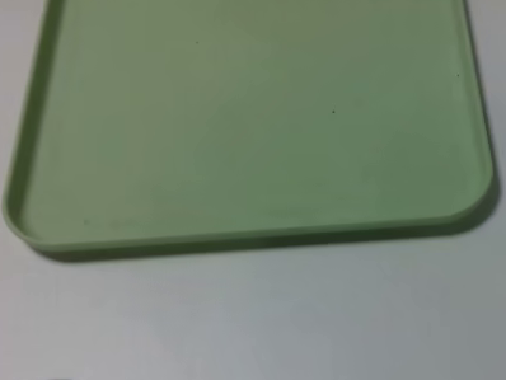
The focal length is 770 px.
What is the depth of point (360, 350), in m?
0.39
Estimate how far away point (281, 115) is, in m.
0.47
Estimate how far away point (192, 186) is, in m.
0.44
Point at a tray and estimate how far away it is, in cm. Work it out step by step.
Pixel: (256, 97)
Opposite edges: (27, 95), (482, 95)
Apparent size = 482 - 27 = 455 px
True size: about 27.5 cm
Distance = focal length * true size / apparent size = 770 * 27.5 / 455 = 46.5 cm
